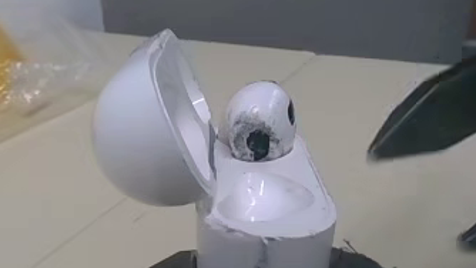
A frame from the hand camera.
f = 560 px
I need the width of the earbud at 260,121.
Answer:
10 millimetres
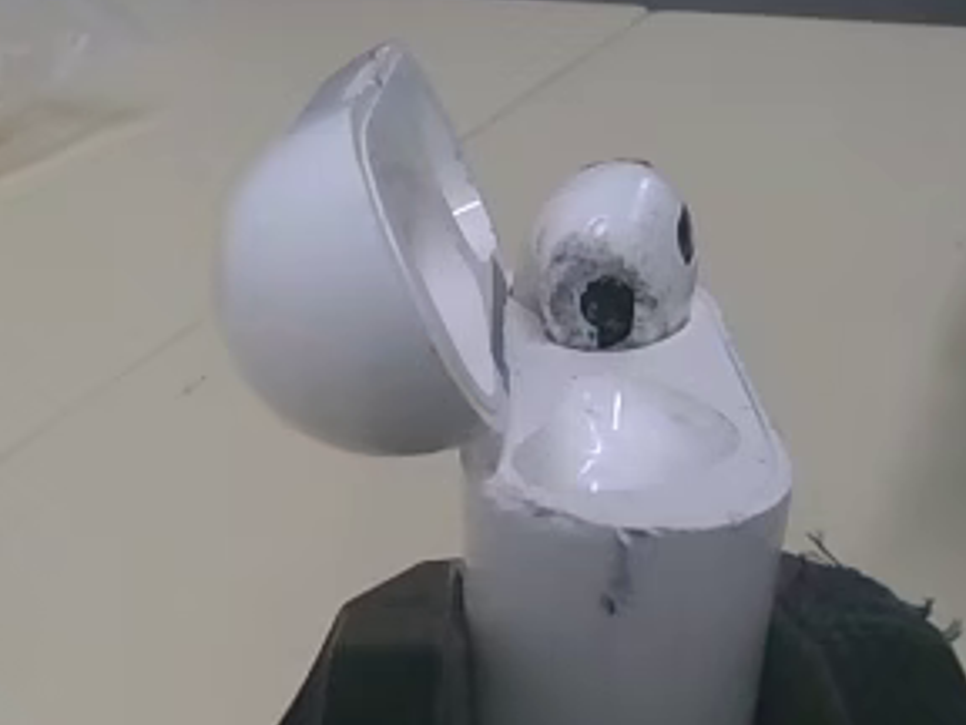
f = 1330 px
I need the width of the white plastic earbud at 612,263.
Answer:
11 millimetres
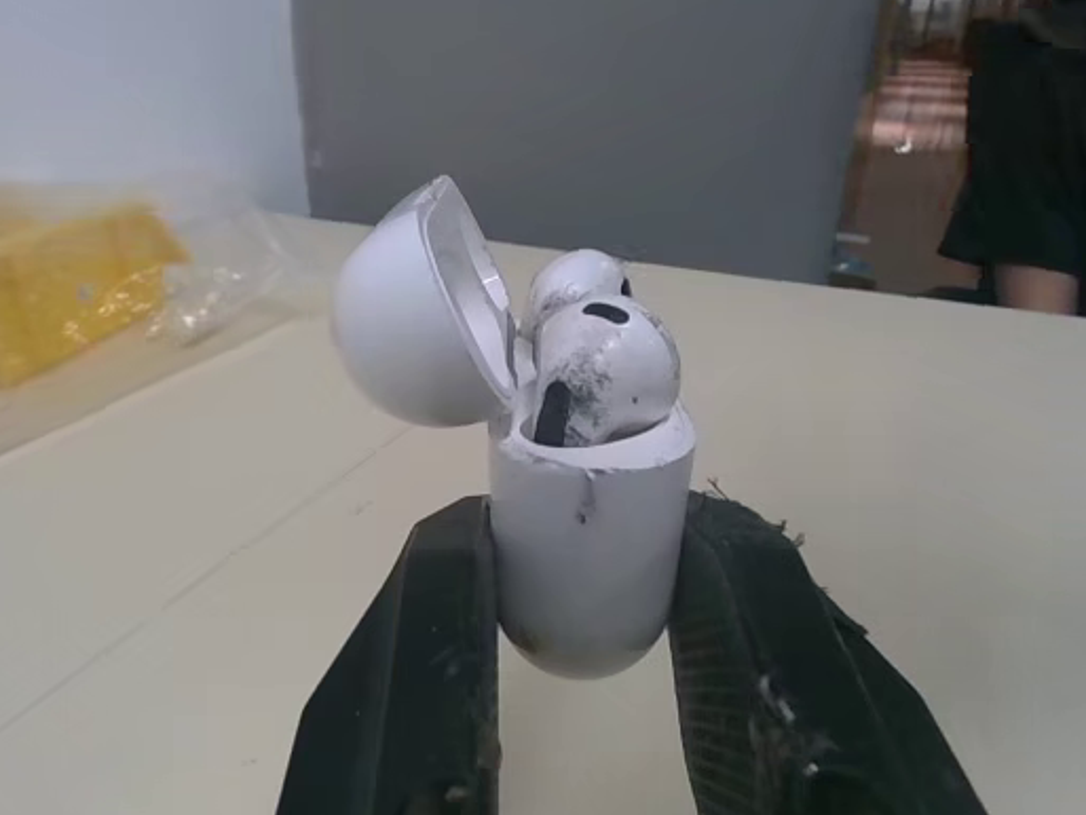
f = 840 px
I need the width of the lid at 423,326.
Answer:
17 millimetres
